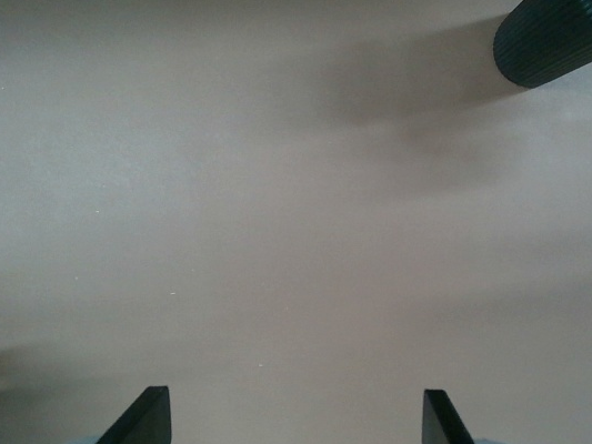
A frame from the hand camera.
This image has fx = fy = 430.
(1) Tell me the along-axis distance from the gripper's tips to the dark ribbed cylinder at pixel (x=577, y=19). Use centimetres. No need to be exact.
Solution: About 23 centimetres along the axis.
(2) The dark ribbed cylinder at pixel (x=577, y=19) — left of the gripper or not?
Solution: Nope.
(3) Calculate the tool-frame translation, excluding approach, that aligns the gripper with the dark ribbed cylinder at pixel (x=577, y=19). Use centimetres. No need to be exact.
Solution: You'd move 23 centimetres to the right and 23 centimetres up.
